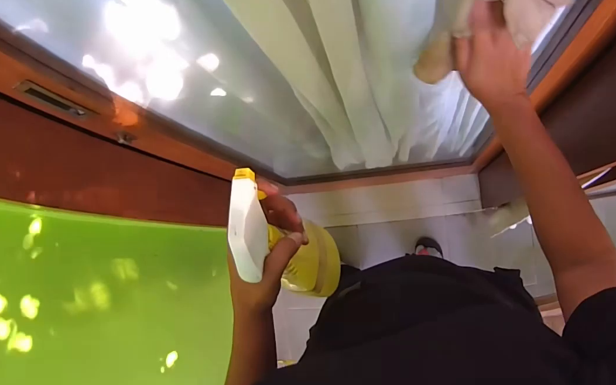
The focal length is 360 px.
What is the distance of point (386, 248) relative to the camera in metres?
1.283

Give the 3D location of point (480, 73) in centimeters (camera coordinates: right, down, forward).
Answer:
(18.0, -12.7, 33.8)

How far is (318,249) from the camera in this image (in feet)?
1.422

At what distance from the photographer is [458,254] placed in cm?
121.0

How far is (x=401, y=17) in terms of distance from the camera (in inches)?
13.69

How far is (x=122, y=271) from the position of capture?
2.485ft

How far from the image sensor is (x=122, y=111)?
523 millimetres

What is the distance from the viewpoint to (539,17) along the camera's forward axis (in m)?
0.249

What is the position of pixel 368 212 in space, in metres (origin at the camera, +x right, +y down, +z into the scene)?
(0.221, 0.074, 1.317)

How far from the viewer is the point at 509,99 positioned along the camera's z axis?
13.40 inches

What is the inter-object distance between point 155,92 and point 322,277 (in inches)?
16.44

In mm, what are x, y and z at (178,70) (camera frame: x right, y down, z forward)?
(-247, -211, 606)

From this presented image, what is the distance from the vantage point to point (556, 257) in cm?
31.0
